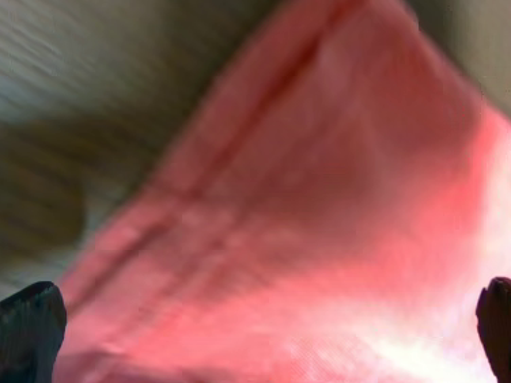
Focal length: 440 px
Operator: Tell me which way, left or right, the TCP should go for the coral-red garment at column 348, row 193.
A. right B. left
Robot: A. right
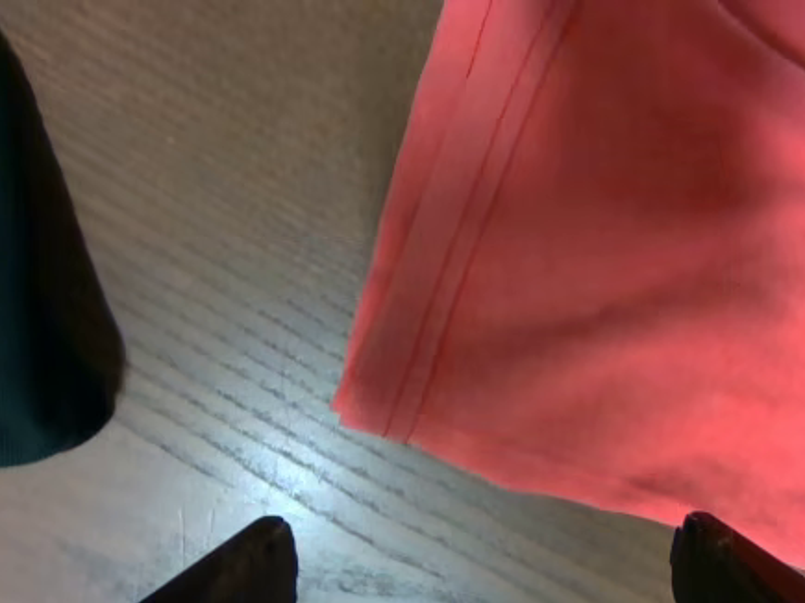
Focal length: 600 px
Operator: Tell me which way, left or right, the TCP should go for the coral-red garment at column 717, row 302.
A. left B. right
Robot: B. right
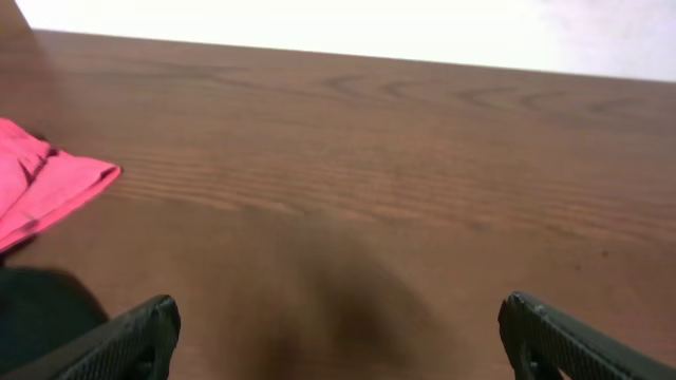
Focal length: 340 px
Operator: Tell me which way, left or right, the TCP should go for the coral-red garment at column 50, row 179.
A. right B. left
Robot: B. left
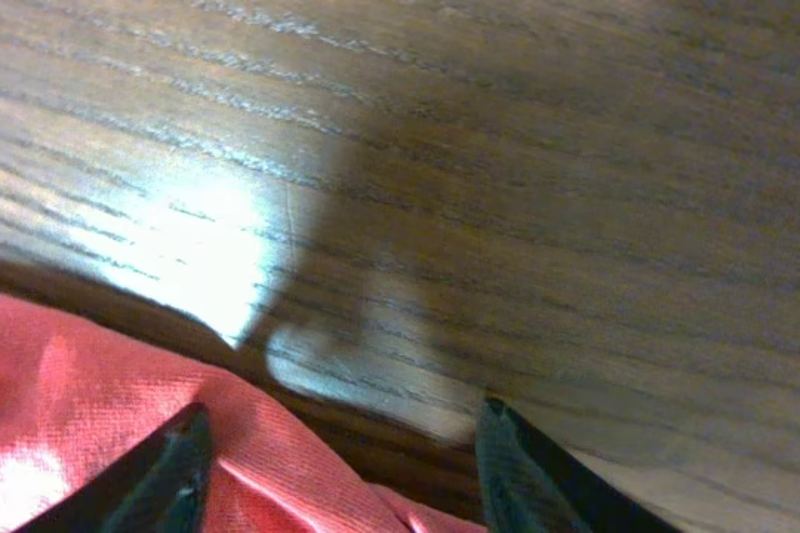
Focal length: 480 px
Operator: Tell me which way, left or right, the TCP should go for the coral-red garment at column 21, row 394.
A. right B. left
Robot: B. left
